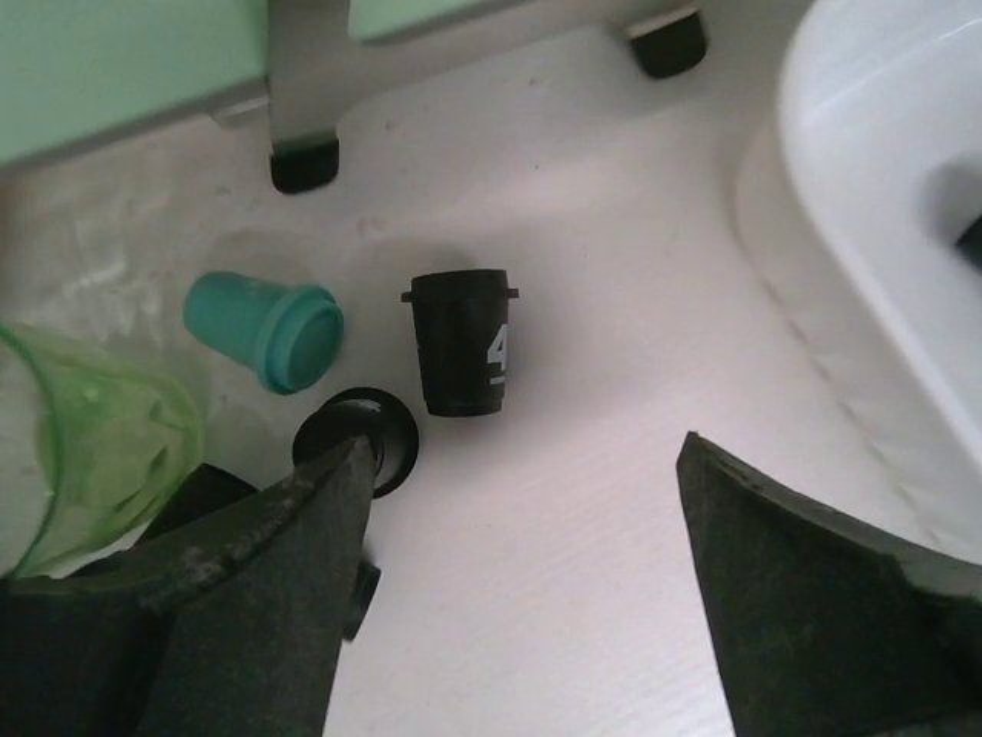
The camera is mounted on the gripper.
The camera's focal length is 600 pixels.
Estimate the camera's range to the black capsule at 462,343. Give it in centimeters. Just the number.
17.6
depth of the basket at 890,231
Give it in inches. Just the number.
7.7
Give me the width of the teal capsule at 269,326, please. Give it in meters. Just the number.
0.028
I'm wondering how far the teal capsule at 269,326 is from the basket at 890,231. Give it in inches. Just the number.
7.8
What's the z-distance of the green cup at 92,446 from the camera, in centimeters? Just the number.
14.4
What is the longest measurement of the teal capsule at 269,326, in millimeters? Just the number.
48
